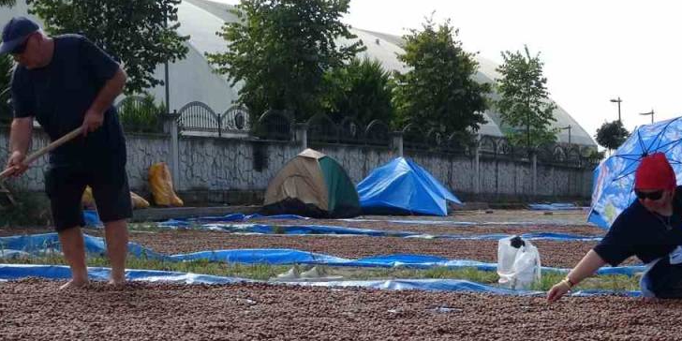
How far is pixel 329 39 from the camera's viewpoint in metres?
22.1

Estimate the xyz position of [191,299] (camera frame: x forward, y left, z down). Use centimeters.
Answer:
(469, 67, 58)

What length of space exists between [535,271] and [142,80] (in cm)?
1318

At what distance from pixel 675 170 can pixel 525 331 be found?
499 centimetres

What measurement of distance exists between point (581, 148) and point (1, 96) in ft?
93.3

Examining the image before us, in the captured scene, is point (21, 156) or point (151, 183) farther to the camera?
point (151, 183)

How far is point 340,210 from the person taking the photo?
1663 cm

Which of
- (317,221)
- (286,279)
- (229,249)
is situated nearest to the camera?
(286,279)

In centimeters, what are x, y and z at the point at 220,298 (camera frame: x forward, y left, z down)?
(478, 55, 58)

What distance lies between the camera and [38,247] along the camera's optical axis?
7444 millimetres

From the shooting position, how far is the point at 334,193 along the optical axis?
16.7 meters

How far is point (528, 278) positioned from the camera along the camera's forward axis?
564 cm

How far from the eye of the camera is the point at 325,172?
16.8 m

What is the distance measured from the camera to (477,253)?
27.7 feet

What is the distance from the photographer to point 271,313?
431 centimetres

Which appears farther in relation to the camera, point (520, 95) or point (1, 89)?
point (520, 95)

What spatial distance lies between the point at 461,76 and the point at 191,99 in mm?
7244

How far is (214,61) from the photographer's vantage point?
2291 cm

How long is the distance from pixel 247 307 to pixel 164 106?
15.0m

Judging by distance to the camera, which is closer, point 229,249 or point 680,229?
point 680,229

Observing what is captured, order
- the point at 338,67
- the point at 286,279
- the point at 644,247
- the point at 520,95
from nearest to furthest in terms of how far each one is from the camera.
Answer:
the point at 644,247 → the point at 286,279 → the point at 338,67 → the point at 520,95

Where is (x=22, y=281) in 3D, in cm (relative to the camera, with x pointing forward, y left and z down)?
(538, 164, 57)

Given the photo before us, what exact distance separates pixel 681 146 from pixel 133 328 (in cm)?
583
